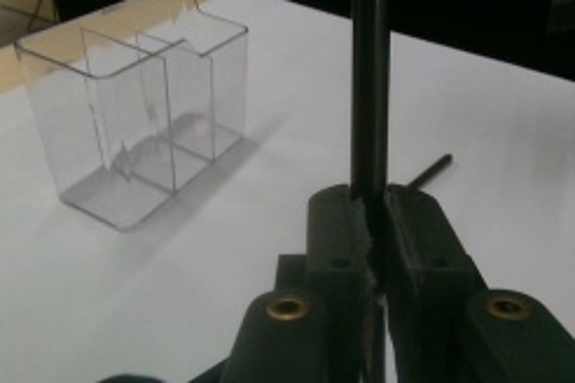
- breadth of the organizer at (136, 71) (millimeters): 129
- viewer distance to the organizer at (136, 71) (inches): 10
